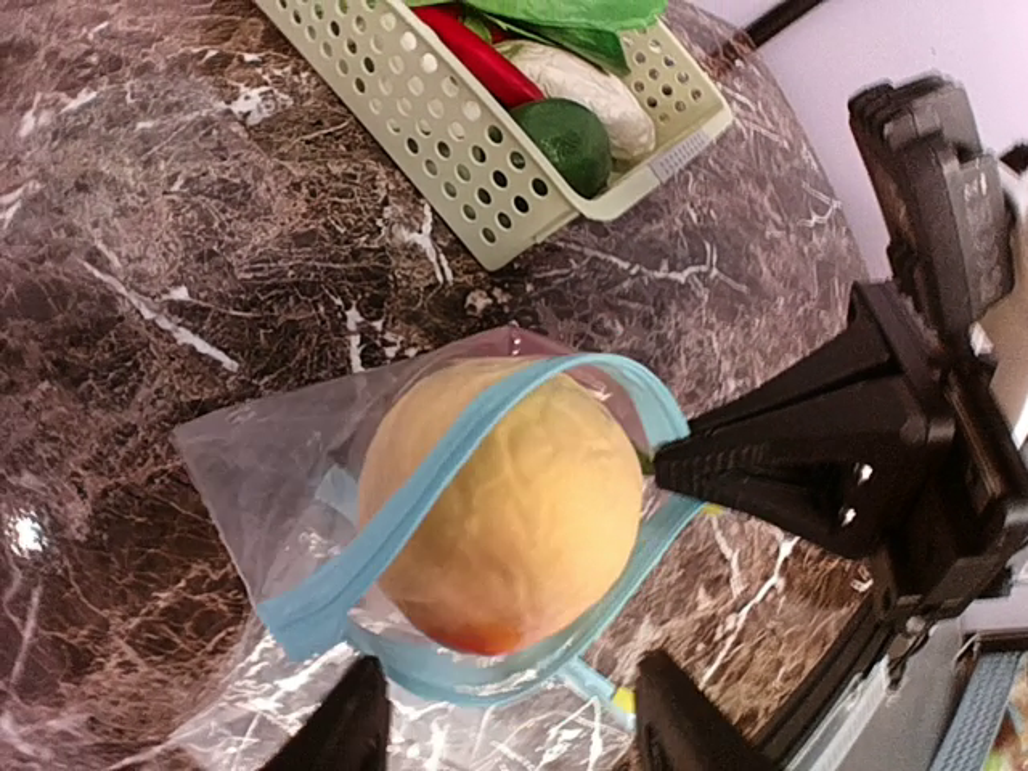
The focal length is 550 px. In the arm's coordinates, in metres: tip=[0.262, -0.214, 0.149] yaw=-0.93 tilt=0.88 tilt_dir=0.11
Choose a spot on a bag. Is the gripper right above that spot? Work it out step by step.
Bag: pixel (277, 461)
Going straight down, the gripper lands at: (435, 652)
Offset right in the picture ≈ -0.027 m
Offset up in the picture ≈ 0.060 m
Picture right, in the arm's axes = (cos(yaw), sin(yaw)) = (cos(-0.93), sin(-0.93)) = (0.598, -0.802)
Picture up, in the arm's axes = (-sin(yaw), cos(yaw)) = (0.802, 0.598)
Move = offset right · picture right + offset up · picture up = -0.027 · (0.598, -0.802) + 0.060 · (0.802, 0.598) = (0.032, 0.058) m
Target = tip + move = (0.262, -0.214) + (0.032, 0.058) = (0.294, -0.156) m
Distance to move = √(0.032² + 0.058²) = 0.066 m
Lined up (within 0.02 m)? 0.066 ≥ 0.02, so no
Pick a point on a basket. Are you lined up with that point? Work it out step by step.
Basket: pixel (444, 129)
Going straight down, the gripper lands at: (435, 652)
Offset right in the picture ≈ 0.018 m
Offset up in the picture ≈ 0.203 m
Picture right, in the arm's axes = (cos(yaw), sin(yaw)) = (cos(-0.93), sin(-0.93)) = (0.598, -0.802)
Picture up, in the arm's axes = (-sin(yaw), cos(yaw)) = (0.802, 0.598)
Move = offset right · picture right + offset up · picture up = 0.018 · (0.598, -0.802) + 0.203 · (0.802, 0.598) = (0.174, 0.107) m
Target = tip + move = (0.262, -0.214) + (0.174, 0.107) = (0.436, -0.107) m
Distance to move = √(0.174² + 0.107²) = 0.204 m
Lined up (within 0.02 m)? 0.204 ≥ 0.02, so no
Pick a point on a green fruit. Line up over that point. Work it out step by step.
Green fruit: pixel (562, 127)
Going straight down, the gripper lands at: (435, 652)
Offset right in the picture ≈ 0.073 m
Offset up in the picture ≈ 0.219 m
Picture right, in the arm's axes = (cos(yaw), sin(yaw)) = (cos(-0.93), sin(-0.93)) = (0.598, -0.802)
Picture up, in the arm's axes = (-sin(yaw), cos(yaw)) = (0.802, 0.598)
Move = offset right · picture right + offset up · picture up = 0.073 · (0.598, -0.802) + 0.219 · (0.802, 0.598) = (0.219, 0.072) m
Target = tip + move = (0.262, -0.214) + (0.219, 0.072) = (0.481, -0.142) m
Distance to move = √(0.219² + 0.072²) = 0.231 m
Lined up before the move (within 0.02 m)? 0.231 ≥ 0.02, so no
